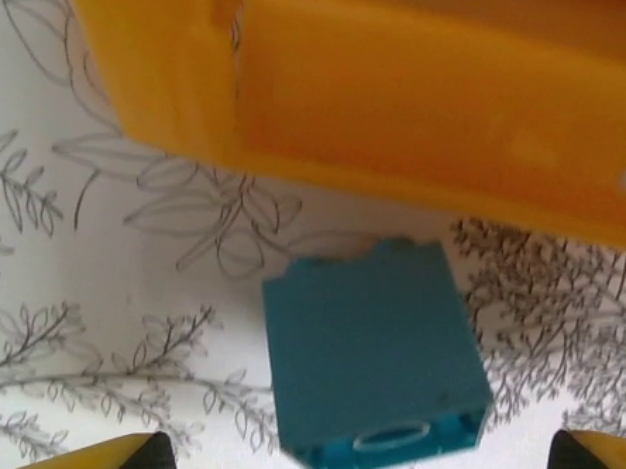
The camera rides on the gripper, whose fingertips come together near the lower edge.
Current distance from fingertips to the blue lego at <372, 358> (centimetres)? Approximately 2.1 cm.
